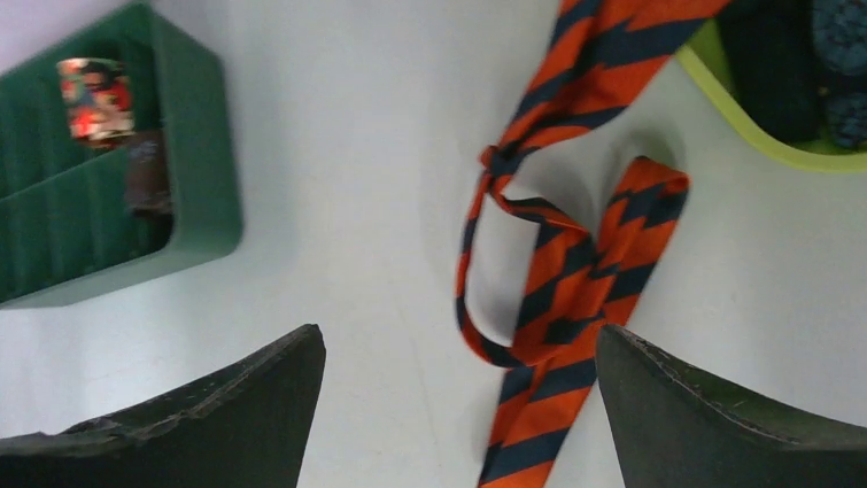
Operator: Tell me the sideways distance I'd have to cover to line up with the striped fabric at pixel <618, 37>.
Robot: Should be 0.095 meters to the right.
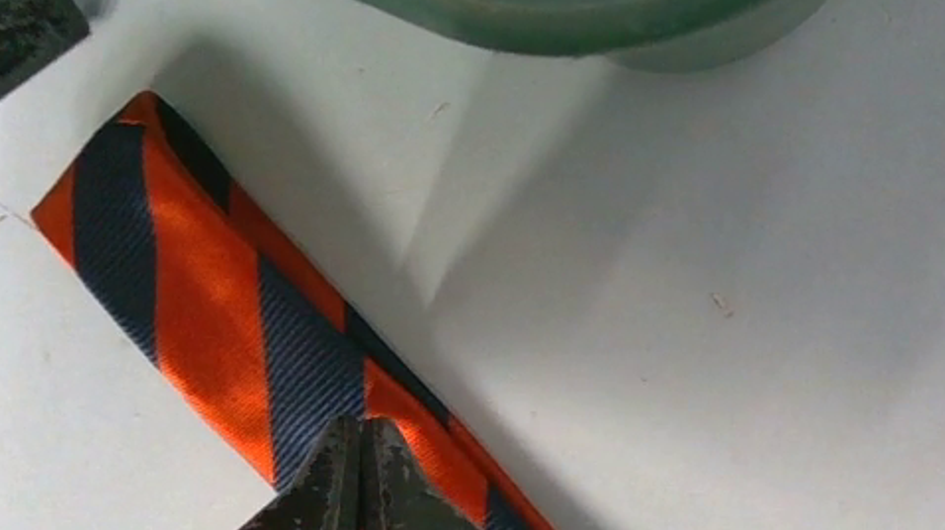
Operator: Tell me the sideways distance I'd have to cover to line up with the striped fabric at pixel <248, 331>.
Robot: Should be 0.020 meters to the left.
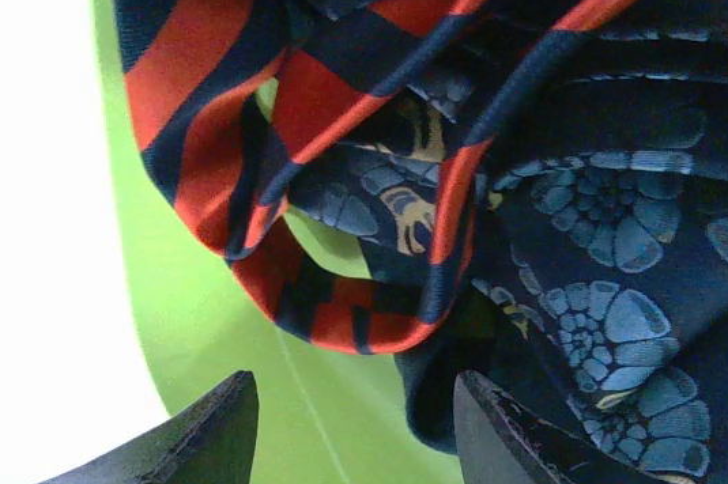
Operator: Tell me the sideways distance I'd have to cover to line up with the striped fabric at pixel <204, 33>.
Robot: Should be 0.047 meters to the left.
